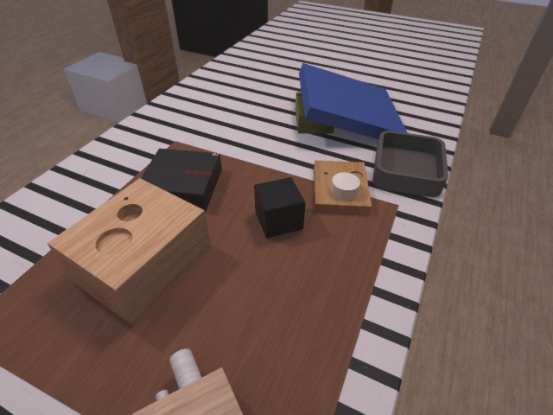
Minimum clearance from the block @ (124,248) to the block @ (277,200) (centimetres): 7 centimetres
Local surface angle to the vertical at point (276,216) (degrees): 0 deg
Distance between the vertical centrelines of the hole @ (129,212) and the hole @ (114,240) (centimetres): 4 centimetres
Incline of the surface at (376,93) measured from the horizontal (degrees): 17 deg
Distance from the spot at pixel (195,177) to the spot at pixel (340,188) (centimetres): 20 centimetres
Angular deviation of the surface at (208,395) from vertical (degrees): 90 deg
